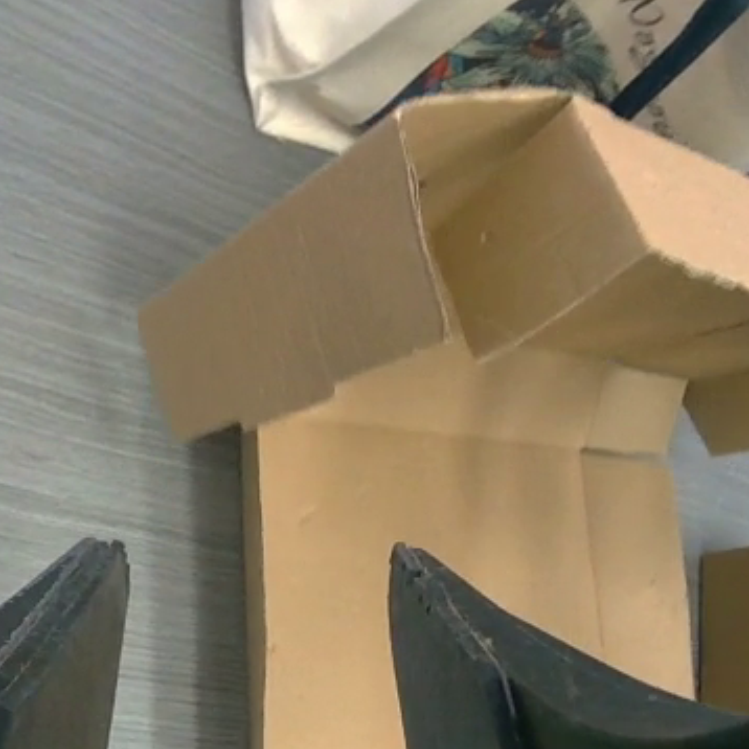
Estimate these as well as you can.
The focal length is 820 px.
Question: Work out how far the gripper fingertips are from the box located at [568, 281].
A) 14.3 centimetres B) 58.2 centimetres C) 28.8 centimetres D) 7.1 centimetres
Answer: A

